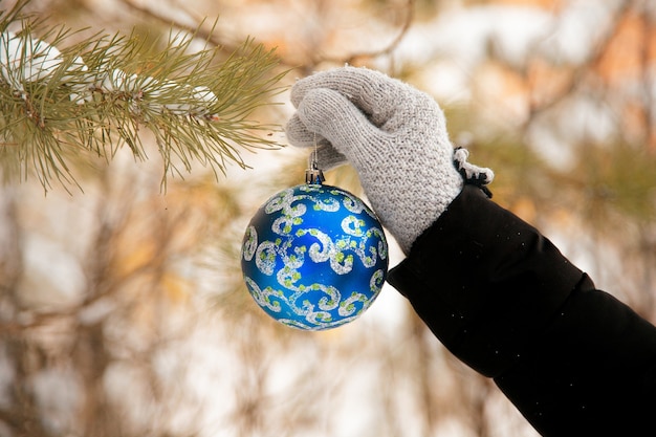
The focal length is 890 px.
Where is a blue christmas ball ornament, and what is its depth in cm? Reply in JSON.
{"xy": [314, 257], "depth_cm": 54.4}
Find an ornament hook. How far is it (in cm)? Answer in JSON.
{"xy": [314, 169], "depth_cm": 59.8}
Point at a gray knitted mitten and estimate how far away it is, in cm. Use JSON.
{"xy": [383, 145], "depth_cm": 56.6}
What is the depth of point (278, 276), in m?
0.548
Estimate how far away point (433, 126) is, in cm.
56.9
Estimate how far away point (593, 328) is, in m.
0.547
